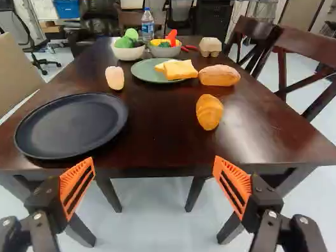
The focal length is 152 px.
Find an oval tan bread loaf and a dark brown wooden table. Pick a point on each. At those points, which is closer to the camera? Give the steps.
Oval tan bread loaf: pixel (219, 75), depth ≈ 50.4 cm
Dark brown wooden table: pixel (154, 140), depth ≈ 33.1 cm
Depths: 33.1 < 50.4
Closer: dark brown wooden table
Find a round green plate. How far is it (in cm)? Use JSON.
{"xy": [146, 74], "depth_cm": 59.6}
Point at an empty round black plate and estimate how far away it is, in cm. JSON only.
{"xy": [71, 126], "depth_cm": 36.4}
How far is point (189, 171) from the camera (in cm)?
29.2
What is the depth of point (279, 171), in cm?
30.5
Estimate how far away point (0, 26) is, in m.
1.999
